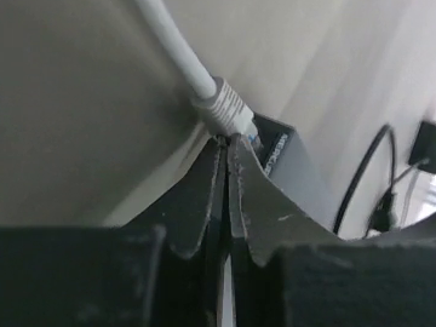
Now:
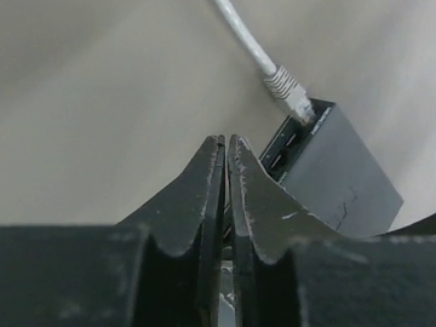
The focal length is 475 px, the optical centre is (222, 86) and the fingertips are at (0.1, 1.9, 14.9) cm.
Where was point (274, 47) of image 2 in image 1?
[214, 67]
